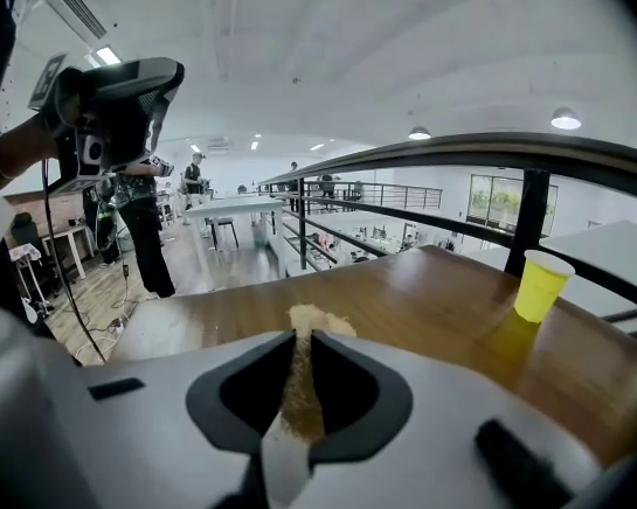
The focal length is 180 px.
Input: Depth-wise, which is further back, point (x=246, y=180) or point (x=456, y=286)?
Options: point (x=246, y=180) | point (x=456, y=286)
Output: point (x=246, y=180)
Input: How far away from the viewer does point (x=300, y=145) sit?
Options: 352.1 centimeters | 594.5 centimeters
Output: 594.5 centimeters
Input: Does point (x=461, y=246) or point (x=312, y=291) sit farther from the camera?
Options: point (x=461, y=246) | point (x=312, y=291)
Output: point (x=461, y=246)
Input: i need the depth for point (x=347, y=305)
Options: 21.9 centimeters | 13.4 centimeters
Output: 21.9 centimeters
